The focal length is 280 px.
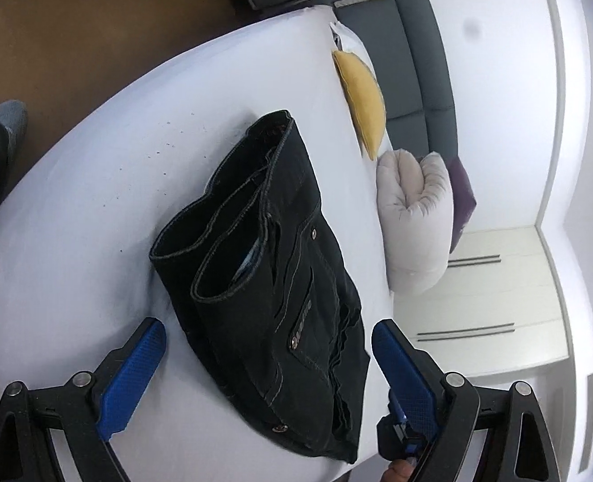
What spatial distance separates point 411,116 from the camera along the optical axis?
5.590ft

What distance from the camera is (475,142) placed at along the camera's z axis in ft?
5.933

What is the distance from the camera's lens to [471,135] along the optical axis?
1.779 m

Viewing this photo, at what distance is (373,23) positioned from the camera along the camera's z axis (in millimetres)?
1321

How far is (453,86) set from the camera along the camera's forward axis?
155.1 cm

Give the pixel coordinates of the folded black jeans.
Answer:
(273, 279)

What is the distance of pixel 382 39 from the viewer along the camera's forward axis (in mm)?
1385

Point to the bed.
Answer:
[99, 208]

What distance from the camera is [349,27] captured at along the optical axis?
1.369 meters

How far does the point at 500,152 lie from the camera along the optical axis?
180.9 cm
